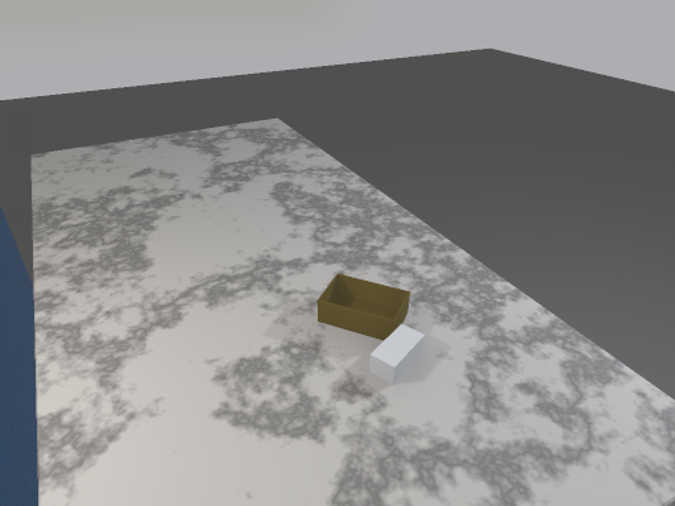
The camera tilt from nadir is 58 degrees.
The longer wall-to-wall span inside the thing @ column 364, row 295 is 108 millimeters.
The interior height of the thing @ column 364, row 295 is 37 millimeters.
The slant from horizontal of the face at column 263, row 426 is 0 degrees.
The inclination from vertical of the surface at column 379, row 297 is 1 degree.
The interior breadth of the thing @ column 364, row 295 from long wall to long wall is 67 millimeters.
